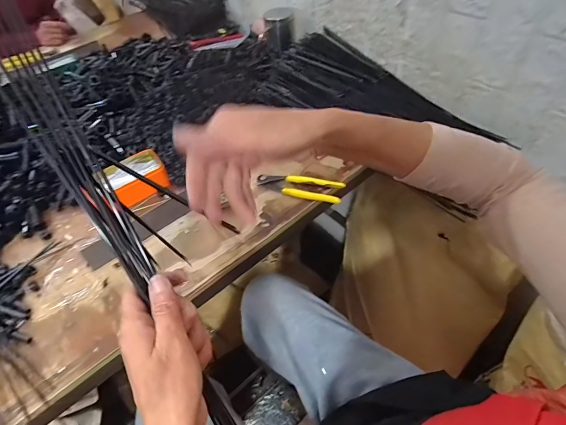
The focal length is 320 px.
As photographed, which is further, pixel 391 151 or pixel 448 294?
pixel 448 294

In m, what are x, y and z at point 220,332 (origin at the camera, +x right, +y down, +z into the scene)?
(-0.229, 0.439, 1.189)

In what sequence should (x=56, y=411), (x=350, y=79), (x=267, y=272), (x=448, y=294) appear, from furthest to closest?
1. (x=267, y=272)
2. (x=448, y=294)
3. (x=350, y=79)
4. (x=56, y=411)

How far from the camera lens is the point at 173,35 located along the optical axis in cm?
100.8

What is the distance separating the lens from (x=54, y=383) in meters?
0.42

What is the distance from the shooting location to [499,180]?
1.105ft

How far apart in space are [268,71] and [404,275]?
61.4 centimetres

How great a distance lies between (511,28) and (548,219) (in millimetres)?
358

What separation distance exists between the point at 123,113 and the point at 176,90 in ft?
0.41

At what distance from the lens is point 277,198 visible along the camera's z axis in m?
0.61

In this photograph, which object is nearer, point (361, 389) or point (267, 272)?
point (361, 389)

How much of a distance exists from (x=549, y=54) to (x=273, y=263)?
3.330ft

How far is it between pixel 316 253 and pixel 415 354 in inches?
21.30

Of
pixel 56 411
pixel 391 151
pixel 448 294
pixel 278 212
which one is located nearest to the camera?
pixel 391 151

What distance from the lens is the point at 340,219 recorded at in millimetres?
1234

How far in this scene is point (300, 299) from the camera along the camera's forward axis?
550 mm

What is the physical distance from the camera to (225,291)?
1.22m

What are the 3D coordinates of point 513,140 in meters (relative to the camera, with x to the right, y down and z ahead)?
(0.424, -0.132, 0.599)

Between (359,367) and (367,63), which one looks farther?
(367,63)

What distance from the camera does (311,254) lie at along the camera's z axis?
4.328ft

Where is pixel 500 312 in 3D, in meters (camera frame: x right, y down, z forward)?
(0.497, 0.229, 0.743)

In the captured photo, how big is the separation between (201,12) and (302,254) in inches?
36.02

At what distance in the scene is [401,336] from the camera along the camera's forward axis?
2.885 ft
